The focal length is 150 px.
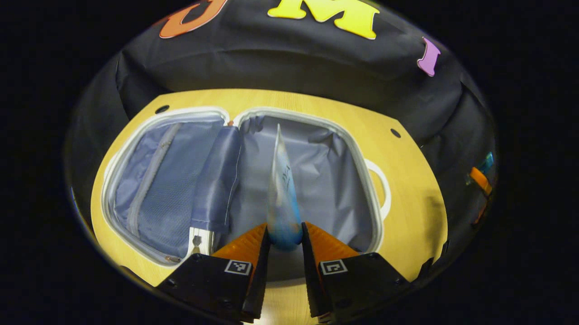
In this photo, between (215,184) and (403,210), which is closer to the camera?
(215,184)

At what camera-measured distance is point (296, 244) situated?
0.115 metres

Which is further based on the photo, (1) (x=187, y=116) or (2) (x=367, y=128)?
(2) (x=367, y=128)

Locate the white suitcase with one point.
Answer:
(371, 198)

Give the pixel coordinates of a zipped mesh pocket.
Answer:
(154, 180)

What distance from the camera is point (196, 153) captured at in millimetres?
174

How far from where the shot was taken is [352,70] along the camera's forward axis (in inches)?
13.91

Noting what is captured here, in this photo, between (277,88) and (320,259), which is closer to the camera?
(320,259)

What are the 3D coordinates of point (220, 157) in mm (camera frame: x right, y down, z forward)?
(-78, -10, 153)

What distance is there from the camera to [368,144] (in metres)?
0.363

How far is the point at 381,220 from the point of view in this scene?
0.135 meters

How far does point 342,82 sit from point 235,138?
1.465 ft

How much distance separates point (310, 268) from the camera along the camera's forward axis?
0.068m

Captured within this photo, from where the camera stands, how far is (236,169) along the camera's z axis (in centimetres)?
17.6

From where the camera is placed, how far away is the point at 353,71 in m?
0.357

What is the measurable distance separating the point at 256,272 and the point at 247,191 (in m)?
0.140

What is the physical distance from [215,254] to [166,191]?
119mm

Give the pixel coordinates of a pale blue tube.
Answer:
(281, 189)

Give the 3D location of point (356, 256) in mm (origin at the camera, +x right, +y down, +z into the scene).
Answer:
(43, 65, 67)

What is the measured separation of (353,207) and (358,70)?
0.487 metres
